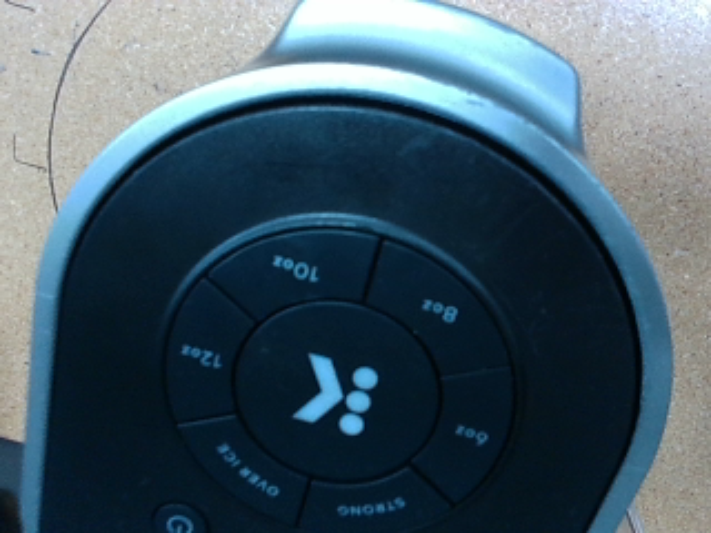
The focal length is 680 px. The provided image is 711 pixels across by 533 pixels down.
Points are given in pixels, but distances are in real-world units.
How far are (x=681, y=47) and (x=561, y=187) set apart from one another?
32.6 cm

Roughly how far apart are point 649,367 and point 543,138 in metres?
0.045

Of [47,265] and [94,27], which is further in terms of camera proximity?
[94,27]

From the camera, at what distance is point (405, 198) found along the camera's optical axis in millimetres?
113

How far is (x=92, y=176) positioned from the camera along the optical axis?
0.118 m

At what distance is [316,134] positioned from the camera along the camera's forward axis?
111 mm

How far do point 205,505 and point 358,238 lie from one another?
6.8 cm

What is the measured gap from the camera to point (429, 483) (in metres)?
0.133

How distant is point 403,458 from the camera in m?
0.131

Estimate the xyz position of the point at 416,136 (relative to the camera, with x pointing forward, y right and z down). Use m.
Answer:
(0.109, 0.008, -0.021)

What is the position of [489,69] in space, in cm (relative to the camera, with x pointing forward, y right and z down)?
(11.4, 2.1, -3.3)

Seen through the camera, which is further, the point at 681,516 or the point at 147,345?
the point at 681,516

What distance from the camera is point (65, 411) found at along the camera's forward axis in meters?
0.137

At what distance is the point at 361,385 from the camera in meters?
0.126

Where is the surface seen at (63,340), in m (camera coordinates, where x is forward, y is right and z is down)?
(0.131, -0.058, 0.014)

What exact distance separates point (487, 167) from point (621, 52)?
0.321 metres

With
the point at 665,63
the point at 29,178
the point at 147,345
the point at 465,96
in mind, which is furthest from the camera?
the point at 29,178

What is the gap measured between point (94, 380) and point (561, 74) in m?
0.104

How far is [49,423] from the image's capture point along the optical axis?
138 millimetres

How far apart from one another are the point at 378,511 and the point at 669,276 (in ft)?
1.156

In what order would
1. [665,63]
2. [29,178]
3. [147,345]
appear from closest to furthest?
[147,345]
[665,63]
[29,178]

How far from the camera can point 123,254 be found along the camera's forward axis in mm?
123

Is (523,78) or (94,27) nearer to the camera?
(523,78)
